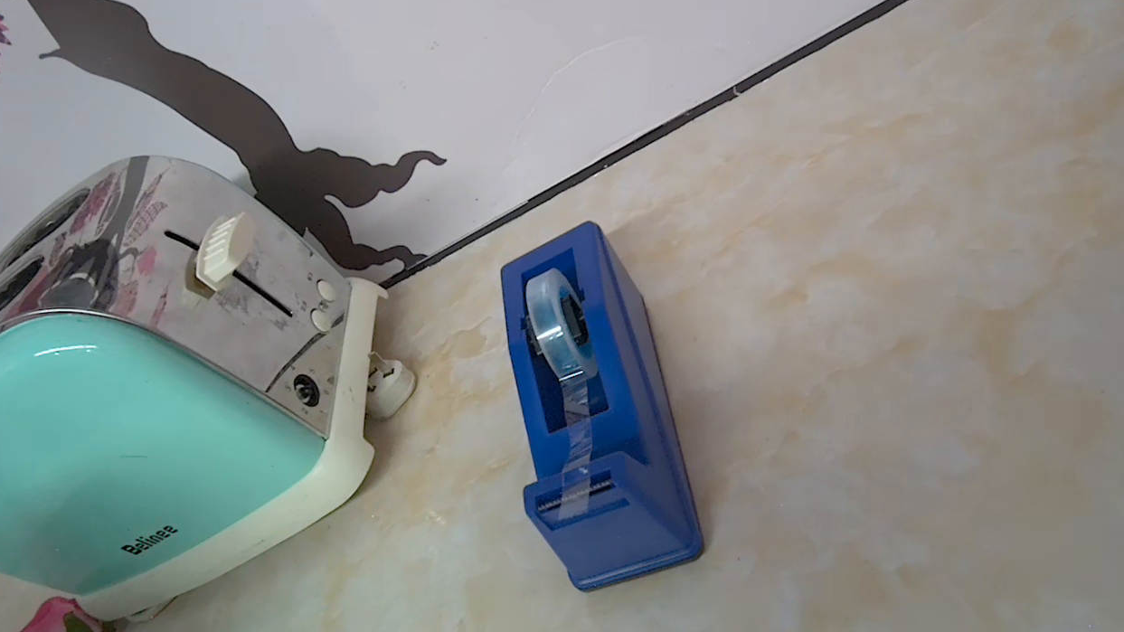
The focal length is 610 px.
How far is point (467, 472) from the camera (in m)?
0.365
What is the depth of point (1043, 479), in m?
0.215
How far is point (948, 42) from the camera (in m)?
0.349
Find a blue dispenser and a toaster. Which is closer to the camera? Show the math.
Blue dispenser: pixel (609, 504), depth ≈ 23.7 cm
Toaster: pixel (115, 432), depth ≈ 31.3 cm
Depths: 23.7 < 31.3
Closer: blue dispenser
